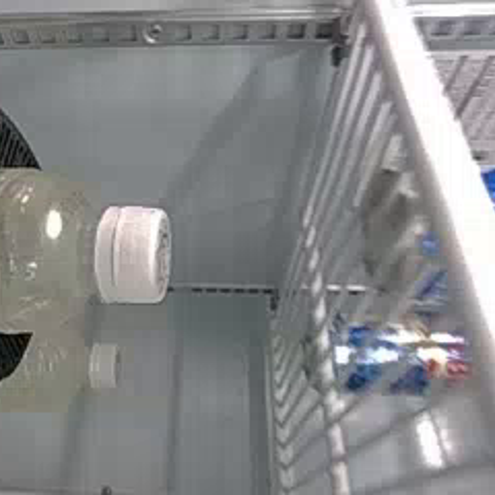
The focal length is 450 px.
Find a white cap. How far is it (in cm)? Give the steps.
Pixel: (135, 244)
Endpoints: (133, 207), (133, 302)
Span in the image = 302 - 207 = 95 px
True span ≈ 3.1 cm
Depth = focal length · true span / span in the image = 450 · 3.1 / 95 = 14.7 cm
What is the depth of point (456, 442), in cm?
40.6
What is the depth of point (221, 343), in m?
0.463
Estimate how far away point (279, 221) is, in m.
0.361
